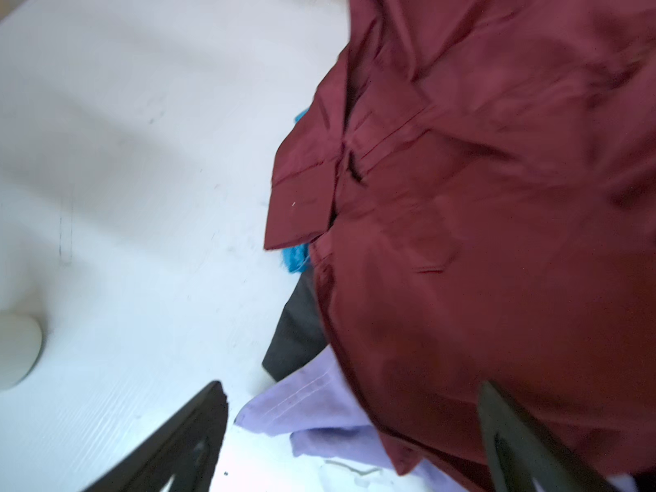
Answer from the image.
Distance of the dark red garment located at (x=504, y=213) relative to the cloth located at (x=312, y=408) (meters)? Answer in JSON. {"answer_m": 0.159}
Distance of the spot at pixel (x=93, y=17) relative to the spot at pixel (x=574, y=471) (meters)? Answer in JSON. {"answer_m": 0.597}
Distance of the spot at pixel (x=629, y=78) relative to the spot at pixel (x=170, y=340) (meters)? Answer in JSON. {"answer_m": 0.375}
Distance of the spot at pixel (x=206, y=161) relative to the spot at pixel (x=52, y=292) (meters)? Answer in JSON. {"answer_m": 0.180}
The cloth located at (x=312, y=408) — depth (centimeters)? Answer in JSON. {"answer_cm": 17.8}
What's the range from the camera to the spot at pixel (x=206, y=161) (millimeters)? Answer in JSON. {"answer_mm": 309}
